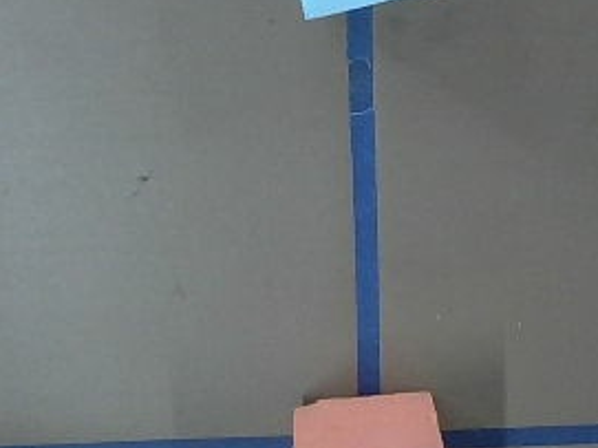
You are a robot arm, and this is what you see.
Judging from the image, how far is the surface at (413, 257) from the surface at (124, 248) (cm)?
12 cm
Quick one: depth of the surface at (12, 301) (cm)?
46 cm
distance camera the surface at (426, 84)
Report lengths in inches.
17 in
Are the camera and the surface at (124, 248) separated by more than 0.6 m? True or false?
false
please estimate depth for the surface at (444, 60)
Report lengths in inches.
16 in
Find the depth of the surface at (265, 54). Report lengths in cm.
42 cm
